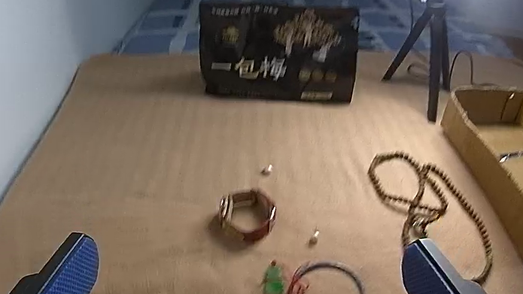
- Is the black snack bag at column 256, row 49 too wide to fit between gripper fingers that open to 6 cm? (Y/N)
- Y.
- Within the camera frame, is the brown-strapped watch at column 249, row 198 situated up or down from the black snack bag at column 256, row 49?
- Down.
